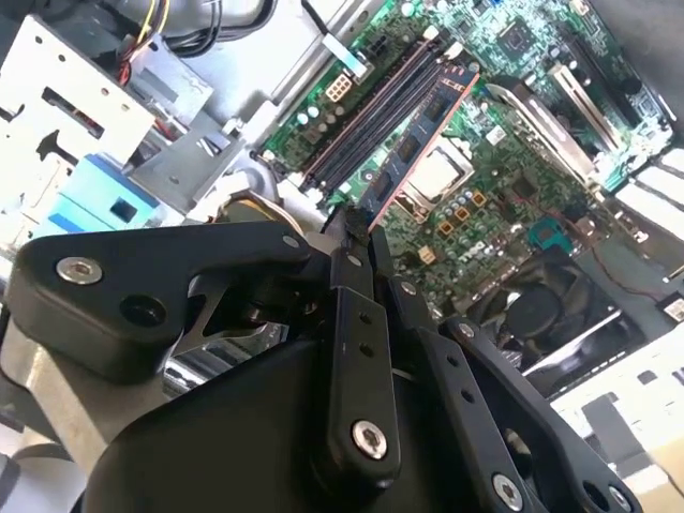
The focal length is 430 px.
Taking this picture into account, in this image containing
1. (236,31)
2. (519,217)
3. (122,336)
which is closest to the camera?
(122,336)

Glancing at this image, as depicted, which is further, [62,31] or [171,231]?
[62,31]

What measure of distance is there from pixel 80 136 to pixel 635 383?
57.7cm

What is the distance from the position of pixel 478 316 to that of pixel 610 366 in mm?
107

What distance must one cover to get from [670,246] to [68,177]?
0.375 m

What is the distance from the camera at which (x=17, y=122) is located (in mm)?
195

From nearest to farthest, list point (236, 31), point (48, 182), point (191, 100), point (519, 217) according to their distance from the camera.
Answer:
point (48, 182) → point (191, 100) → point (236, 31) → point (519, 217)

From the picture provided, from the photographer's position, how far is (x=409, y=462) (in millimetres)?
71

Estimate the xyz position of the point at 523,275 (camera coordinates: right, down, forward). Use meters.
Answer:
(0.147, 0.016, 0.341)

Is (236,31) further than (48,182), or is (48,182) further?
(236,31)

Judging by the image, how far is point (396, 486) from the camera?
6.5cm

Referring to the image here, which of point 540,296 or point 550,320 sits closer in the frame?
point 550,320

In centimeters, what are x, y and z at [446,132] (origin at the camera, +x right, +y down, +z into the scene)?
(8.4, -10.0, 34.0)

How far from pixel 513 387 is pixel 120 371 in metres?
0.082

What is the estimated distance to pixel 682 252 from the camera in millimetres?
283

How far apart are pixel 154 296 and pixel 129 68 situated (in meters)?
0.253

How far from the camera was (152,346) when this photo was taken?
0.214ft

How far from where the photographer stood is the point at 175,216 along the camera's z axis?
22.1 centimetres

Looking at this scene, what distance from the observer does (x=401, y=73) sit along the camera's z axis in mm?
312

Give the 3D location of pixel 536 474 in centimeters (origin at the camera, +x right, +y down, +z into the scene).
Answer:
(3.9, 4.4, 8.4)

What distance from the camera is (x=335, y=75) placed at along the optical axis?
31.9 cm

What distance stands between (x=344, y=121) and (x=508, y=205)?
162 mm

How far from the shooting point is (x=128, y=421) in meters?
0.062
